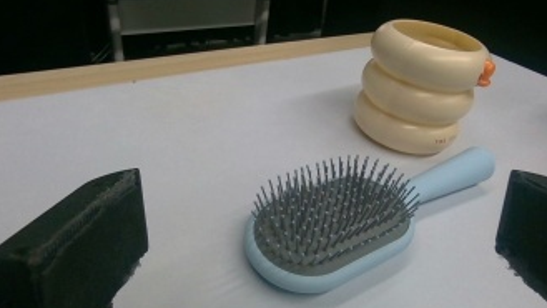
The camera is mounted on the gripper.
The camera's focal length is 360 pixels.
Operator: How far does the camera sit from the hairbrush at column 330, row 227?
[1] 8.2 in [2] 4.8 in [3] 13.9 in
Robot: 1
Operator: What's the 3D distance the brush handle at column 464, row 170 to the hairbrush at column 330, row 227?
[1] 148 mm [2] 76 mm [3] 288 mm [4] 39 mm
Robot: 1
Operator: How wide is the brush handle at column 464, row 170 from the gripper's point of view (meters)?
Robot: 0.025 m.
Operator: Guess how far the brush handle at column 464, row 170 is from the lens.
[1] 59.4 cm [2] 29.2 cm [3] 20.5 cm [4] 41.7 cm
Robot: 2
